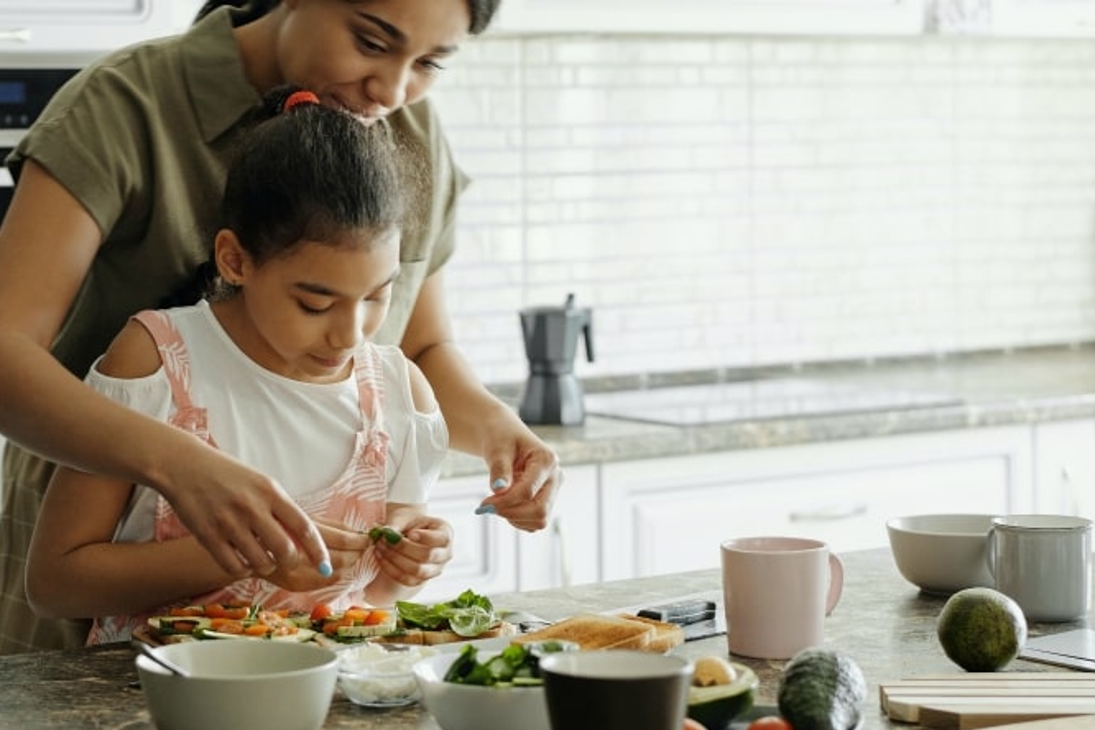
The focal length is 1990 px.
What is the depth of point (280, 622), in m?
1.786
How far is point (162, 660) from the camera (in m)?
1.540
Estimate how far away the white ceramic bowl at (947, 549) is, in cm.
216.2
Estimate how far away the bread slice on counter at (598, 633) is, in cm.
176.9
